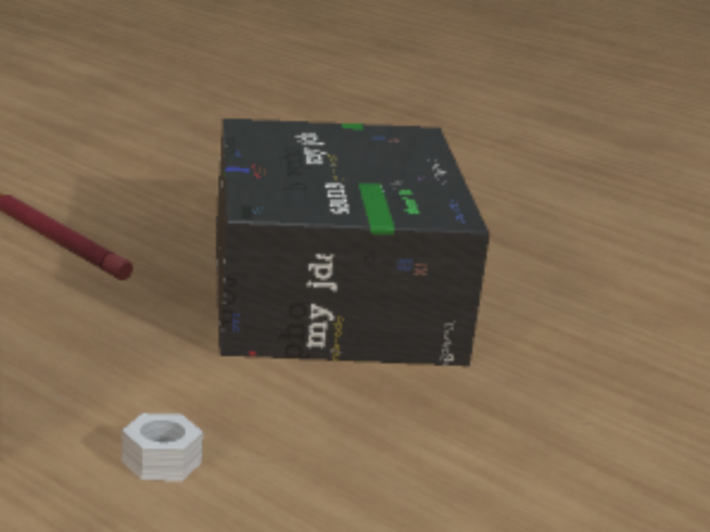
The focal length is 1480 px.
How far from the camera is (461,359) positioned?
639mm

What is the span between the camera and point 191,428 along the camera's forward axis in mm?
541

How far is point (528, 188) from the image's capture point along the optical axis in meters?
0.85

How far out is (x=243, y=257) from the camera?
0.61 m

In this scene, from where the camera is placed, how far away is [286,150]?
0.69 m
